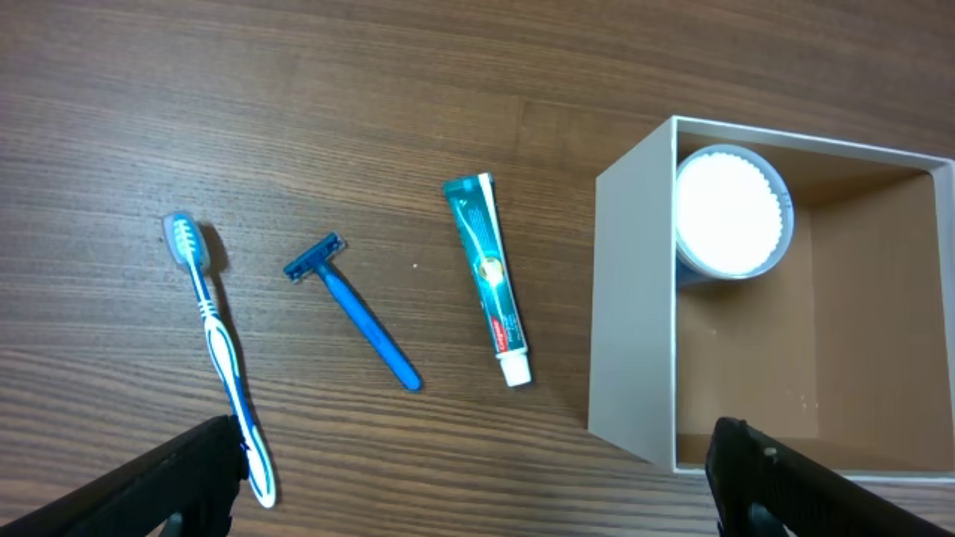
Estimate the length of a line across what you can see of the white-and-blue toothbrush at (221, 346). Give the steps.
Actual span: about 18.4 cm
Edge pixels: (175, 212), (275, 501)
Apparent span = sqrt((275 - 175)^2 + (501 - 212)^2) = 306 px
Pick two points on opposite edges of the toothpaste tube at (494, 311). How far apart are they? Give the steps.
Actual span: about 14.3 cm
Edge pixels: (466, 176), (510, 385)
Apparent span = sqrt((510 - 466)^2 + (385 - 176)^2) = 214 px
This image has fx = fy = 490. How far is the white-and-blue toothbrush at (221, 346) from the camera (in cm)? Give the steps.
Depth = focal length * actual span / apparent span = 490 * 18.4 / 306 = 29.5 cm
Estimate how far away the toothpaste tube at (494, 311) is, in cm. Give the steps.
Depth = focal length * actual span / apparent span = 490 * 14.3 / 214 = 32.7 cm
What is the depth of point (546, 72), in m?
0.367
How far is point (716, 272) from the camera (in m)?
0.277
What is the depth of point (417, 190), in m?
0.337
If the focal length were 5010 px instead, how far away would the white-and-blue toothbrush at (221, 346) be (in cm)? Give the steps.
Depth = focal length * actual span / apparent span = 5010 * 18.4 / 306 = 301.3 cm
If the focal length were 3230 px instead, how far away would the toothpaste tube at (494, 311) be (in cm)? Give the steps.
Depth = focal length * actual span / apparent span = 3230 * 14.3 / 214 = 215.8 cm
